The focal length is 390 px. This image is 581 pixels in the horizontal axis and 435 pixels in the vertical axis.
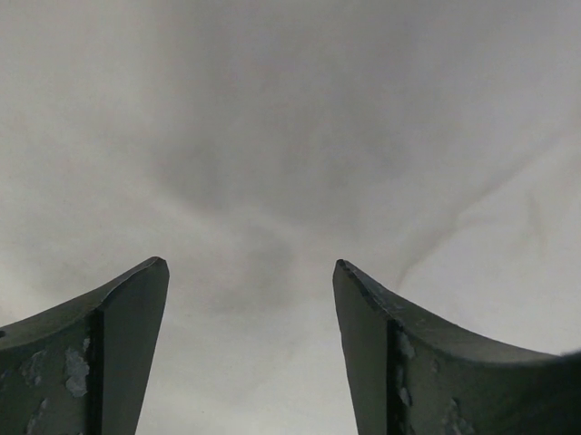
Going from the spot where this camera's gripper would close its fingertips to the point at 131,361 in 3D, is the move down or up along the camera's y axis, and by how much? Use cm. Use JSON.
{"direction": "down", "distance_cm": 2.2}

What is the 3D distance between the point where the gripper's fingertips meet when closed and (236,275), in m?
0.077

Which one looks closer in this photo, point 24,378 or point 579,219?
point 24,378

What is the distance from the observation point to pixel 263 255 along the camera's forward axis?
22.1 centimetres

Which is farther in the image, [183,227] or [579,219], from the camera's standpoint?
[579,219]

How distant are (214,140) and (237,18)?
2.12 inches

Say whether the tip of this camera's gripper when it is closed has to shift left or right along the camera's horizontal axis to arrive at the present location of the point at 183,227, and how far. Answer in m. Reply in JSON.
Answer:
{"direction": "left", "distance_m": 0.040}

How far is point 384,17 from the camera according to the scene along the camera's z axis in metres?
0.178

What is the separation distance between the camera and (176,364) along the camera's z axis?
24.4 centimetres

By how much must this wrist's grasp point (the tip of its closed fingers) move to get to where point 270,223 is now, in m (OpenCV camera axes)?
(0.005, -0.015, 0.064)

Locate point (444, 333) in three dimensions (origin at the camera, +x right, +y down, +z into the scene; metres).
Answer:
(0.031, 0.024, 0.081)

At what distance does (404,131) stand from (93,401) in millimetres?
180

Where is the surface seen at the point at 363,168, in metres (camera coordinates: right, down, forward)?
(0.038, -0.026, 0.209)

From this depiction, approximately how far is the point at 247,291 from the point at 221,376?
7.1 cm

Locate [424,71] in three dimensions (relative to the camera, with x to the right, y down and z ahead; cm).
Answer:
(6.4, -7.1, 19.3)

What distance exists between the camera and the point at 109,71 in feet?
0.534

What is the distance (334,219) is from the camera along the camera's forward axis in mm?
220

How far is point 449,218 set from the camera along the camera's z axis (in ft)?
0.775

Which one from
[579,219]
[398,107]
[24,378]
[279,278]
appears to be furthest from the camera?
[579,219]

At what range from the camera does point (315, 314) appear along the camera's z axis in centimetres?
24.8

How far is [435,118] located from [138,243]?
0.167 metres

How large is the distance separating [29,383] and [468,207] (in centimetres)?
23.0

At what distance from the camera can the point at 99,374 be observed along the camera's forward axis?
86 millimetres

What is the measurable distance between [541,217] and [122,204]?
24.6 cm

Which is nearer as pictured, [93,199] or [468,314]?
[93,199]

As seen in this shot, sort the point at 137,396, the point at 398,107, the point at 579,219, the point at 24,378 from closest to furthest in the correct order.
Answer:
the point at 24,378 → the point at 137,396 → the point at 398,107 → the point at 579,219

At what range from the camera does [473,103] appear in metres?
0.206
